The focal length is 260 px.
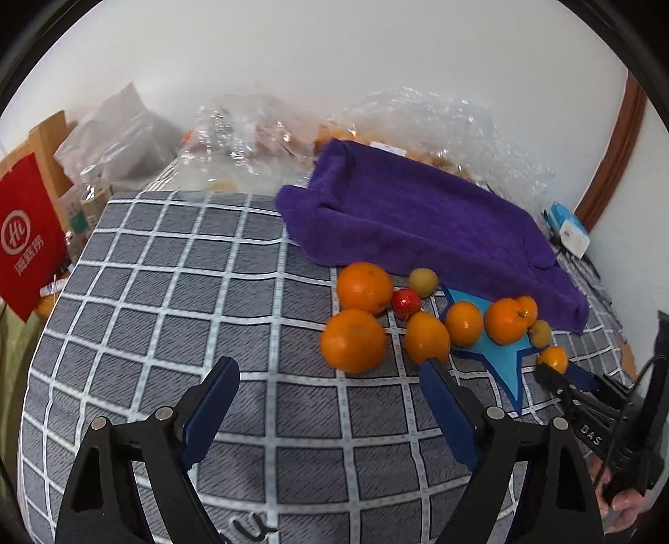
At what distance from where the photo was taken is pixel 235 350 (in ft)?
0.49

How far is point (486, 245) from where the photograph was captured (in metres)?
0.28

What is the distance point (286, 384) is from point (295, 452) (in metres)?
0.04

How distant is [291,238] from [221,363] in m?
0.14

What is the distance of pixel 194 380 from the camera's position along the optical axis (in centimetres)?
13.3

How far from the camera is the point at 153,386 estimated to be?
12.2cm

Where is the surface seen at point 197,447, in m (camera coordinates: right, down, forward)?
(-0.042, 0.049, 0.062)

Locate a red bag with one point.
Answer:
[25,239]

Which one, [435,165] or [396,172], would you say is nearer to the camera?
[396,172]

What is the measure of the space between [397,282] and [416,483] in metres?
0.16

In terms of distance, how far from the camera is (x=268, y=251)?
207mm

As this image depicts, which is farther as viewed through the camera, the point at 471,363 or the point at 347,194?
the point at 347,194

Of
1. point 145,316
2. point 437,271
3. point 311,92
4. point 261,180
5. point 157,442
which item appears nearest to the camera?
point 157,442

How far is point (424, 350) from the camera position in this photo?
0.15 meters

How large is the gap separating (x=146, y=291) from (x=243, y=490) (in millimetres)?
154

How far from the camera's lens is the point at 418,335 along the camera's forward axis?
15.7cm

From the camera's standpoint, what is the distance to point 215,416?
7.9 centimetres

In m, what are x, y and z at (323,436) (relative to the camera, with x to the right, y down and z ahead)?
(-0.004, 0.080, 0.126)
